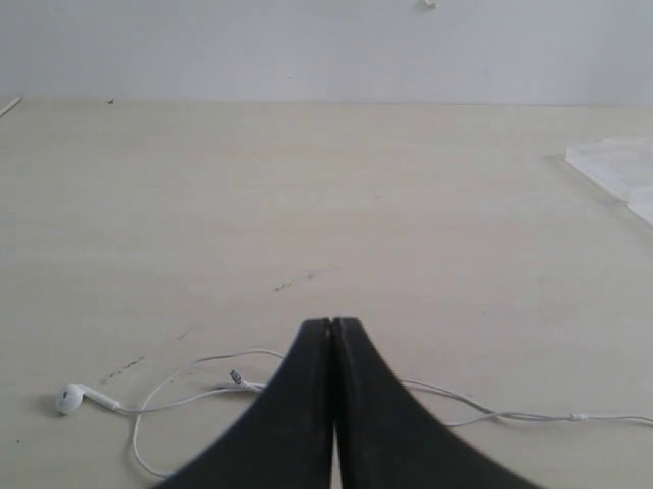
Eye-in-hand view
Distance of pixel (496, 452) from the lens in cm? Number only.
Answer: 27.6
Distance of pixel (287, 235) from the lens in cm? Number only.
Answer: 43.0
Distance of pixel (300, 31) from the lens in cm? Number only.
Answer: 60.9
